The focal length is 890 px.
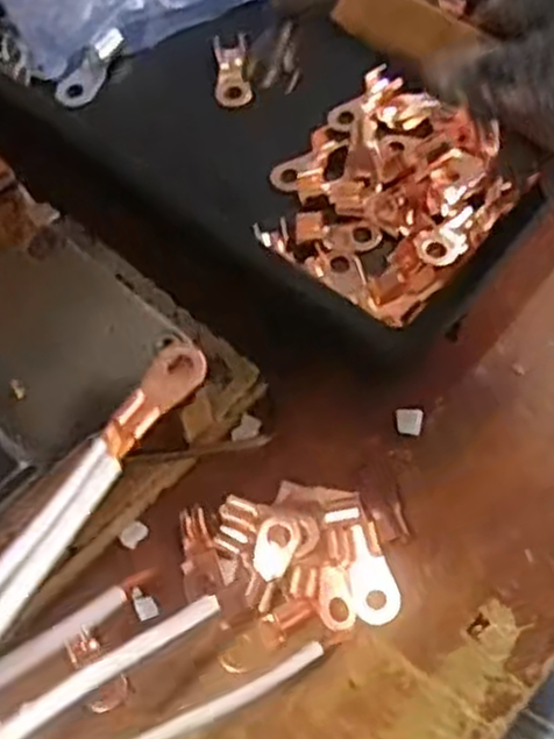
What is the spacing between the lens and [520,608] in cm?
35.6

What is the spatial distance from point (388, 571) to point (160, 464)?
0.106 meters

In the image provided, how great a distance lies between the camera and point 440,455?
0.393 metres

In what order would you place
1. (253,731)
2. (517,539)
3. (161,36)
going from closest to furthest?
1. (253,731)
2. (517,539)
3. (161,36)

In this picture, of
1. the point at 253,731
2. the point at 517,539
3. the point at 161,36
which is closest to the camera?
the point at 253,731

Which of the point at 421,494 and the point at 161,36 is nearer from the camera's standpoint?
the point at 421,494

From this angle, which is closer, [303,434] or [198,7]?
[303,434]

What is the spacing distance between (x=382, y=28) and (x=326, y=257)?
0.331ft

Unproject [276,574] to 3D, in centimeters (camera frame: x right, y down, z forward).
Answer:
(0.0, 8.5, 36.2)

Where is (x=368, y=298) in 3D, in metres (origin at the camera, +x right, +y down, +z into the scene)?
(0.043, -0.032, 0.422)

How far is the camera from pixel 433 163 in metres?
0.448

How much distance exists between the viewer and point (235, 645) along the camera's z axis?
1.156 ft

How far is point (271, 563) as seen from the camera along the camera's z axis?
1.195ft

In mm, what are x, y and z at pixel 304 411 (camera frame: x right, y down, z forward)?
(13, 20, 413)

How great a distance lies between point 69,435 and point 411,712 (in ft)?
0.558

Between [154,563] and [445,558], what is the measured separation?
0.123 meters

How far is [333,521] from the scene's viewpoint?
0.364 m

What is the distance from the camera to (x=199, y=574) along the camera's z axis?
1.206 feet

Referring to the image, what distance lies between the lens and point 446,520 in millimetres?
375

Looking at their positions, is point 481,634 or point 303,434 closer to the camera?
point 481,634

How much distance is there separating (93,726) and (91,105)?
32.2 centimetres

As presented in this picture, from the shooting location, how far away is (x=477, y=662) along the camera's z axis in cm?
34.7

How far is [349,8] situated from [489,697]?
29.1 centimetres
